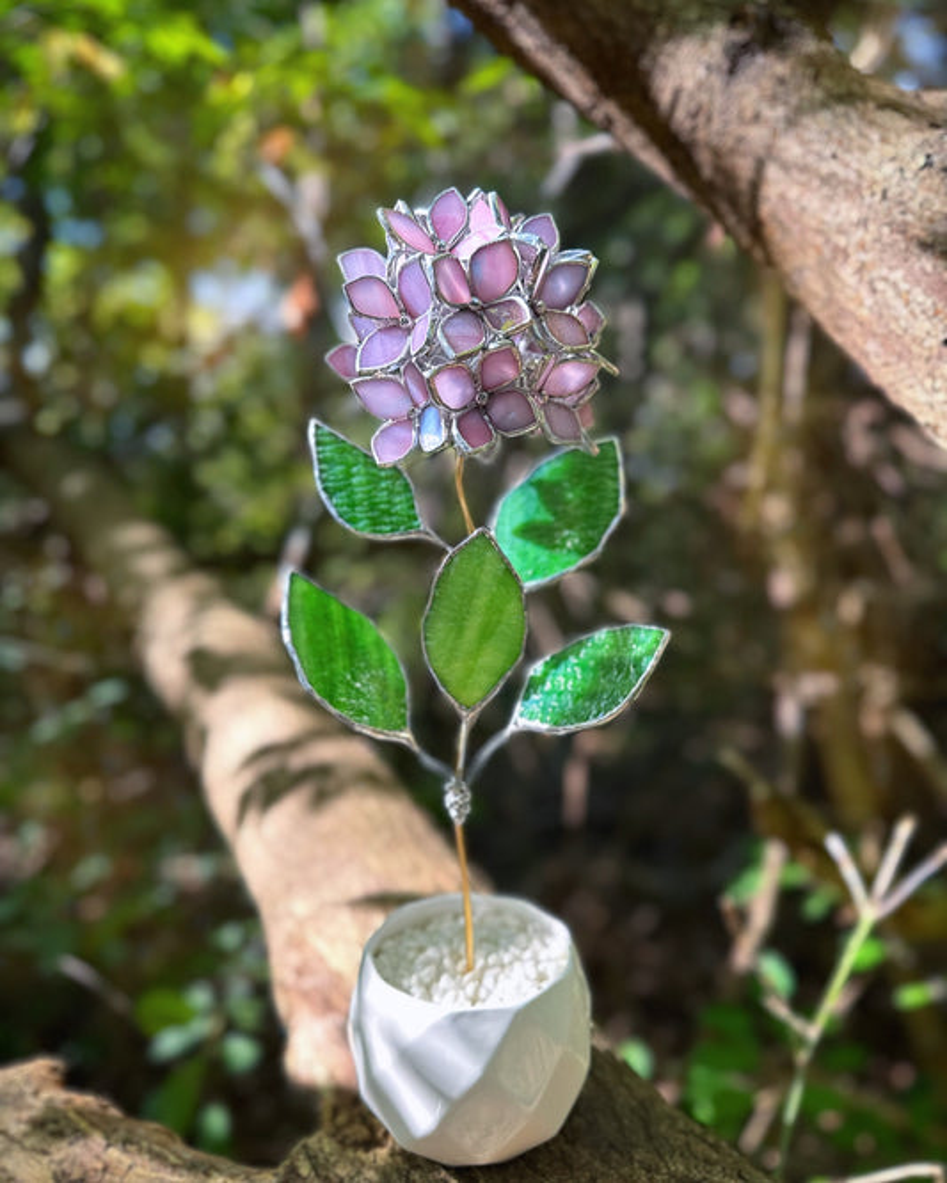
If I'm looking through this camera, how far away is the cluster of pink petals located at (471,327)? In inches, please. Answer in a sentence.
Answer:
Relative to the camera, the cluster of pink petals located at (471,327) sits at a depth of 17.9 inches.
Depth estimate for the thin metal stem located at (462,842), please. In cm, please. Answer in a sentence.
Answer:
From the lens, the thin metal stem located at (462,842) is about 49.6 centimeters away.
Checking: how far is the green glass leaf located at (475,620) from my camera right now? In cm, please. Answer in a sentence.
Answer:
The z-distance from the camera to the green glass leaf located at (475,620) is 47.8 centimeters.
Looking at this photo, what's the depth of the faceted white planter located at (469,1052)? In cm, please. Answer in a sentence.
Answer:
The distance between the lens and the faceted white planter located at (469,1052) is 45.6 centimeters.
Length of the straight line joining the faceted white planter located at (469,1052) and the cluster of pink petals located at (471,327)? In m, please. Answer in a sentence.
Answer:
The direct distance between the faceted white planter located at (469,1052) and the cluster of pink petals located at (471,327) works out to 0.230 meters.
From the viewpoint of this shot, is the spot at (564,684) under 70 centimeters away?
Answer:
Yep
